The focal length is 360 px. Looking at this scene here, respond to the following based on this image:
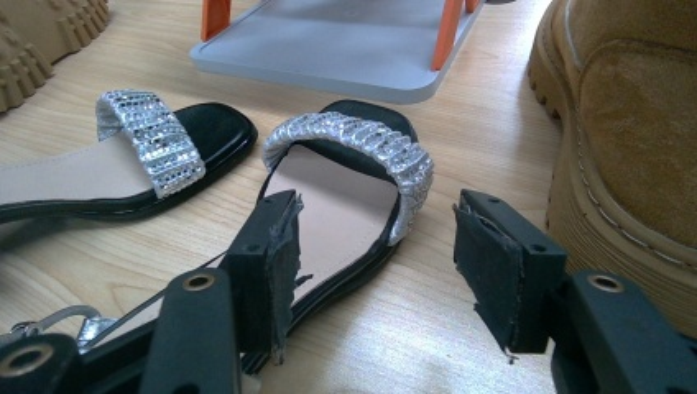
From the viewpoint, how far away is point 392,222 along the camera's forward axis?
0.567 ft

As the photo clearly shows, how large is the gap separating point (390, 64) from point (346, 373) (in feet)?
0.754

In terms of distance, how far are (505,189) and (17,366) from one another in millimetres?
203

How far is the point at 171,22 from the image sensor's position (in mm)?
433

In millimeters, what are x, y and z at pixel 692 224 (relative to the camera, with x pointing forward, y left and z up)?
(106, -103, -8)

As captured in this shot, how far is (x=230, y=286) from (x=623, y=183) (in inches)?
5.11

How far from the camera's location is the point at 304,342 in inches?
6.11

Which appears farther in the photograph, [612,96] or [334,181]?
[334,181]

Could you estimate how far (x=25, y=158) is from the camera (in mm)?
275

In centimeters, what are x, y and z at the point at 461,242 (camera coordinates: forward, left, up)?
(10.1, -3.2, -1.3)

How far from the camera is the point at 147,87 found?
328mm

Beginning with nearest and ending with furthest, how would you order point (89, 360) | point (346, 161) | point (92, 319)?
point (89, 360) < point (92, 319) < point (346, 161)

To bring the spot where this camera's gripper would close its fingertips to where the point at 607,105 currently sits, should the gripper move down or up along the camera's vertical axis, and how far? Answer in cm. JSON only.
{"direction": "up", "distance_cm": 3.9}

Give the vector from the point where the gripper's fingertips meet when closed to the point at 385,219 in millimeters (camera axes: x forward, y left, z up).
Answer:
(60, -9, -5)

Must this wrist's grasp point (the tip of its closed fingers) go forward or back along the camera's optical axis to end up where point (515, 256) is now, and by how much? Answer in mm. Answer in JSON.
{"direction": "back", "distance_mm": 40}

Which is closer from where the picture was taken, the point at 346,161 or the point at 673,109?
the point at 673,109

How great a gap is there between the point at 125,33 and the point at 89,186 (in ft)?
1.000

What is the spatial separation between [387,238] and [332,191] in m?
0.041

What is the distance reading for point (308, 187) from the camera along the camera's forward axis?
19.4 cm

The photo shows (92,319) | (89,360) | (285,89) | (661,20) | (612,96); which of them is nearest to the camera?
(89,360)

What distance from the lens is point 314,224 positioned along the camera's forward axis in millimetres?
175

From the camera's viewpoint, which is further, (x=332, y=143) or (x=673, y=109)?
(x=332, y=143)

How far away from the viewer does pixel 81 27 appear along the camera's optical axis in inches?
16.04

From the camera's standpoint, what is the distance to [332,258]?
156 mm

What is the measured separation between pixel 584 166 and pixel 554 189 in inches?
1.20

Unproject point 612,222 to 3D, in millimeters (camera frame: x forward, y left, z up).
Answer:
(125, -93, -9)

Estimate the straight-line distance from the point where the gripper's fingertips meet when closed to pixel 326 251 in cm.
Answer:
5.4
